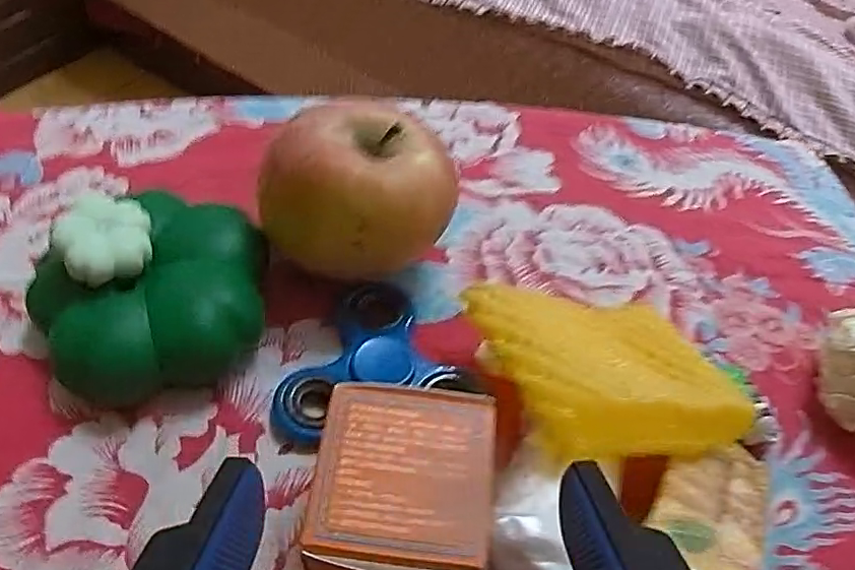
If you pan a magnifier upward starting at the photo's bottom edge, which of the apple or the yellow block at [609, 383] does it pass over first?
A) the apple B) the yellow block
B
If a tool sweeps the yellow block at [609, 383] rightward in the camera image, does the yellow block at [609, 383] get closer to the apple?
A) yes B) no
B
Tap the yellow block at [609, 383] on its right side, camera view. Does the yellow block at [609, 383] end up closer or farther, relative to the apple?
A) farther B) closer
B
